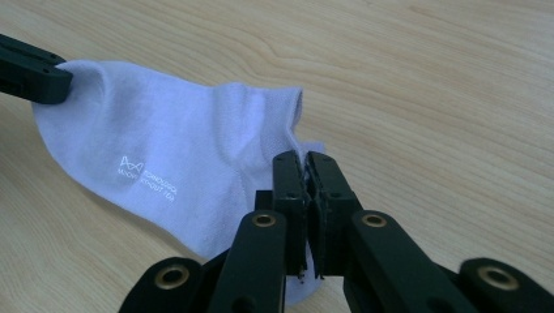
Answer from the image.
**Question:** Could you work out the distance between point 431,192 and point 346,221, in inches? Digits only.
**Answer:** 4.6

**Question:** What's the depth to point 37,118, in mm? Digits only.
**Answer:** 166

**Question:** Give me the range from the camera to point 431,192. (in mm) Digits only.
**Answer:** 168

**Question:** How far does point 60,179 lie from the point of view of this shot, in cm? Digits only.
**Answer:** 20.1

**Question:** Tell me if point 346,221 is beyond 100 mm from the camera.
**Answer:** No

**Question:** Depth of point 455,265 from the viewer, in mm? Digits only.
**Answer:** 147

